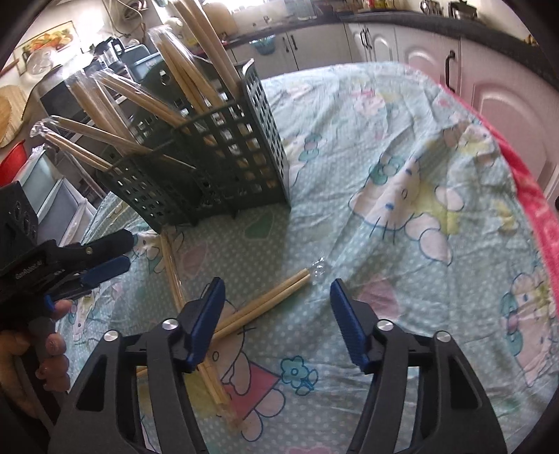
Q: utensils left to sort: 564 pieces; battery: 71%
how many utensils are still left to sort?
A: there are 564 pieces left to sort.
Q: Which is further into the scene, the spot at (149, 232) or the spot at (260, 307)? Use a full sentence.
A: Of the spot at (149, 232) and the spot at (260, 307), the one farther from the camera is the spot at (149, 232).
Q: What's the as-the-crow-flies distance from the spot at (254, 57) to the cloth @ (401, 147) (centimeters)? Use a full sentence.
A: The actual distance between the spot at (254, 57) and the cloth @ (401, 147) is close to 151.4 centimetres.
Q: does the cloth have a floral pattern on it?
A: yes, it does
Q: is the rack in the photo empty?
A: no, it's holding utensils
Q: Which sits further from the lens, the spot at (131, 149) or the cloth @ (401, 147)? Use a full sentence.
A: Comparing the spot at (131, 149) and the cloth @ (401, 147), the more distant object is the cloth @ (401, 147).
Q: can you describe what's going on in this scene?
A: a dark rack full of wooden-handled utensils sits on a table with a floral cloth, and a few more wooden utensils lie loose in front of it. black gripper fingers reach in from the bottom, and a hand is holding another black gripper at the left. behind the table there are white cabinets with a dark countertop.
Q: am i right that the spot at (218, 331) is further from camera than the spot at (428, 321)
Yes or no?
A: Yes
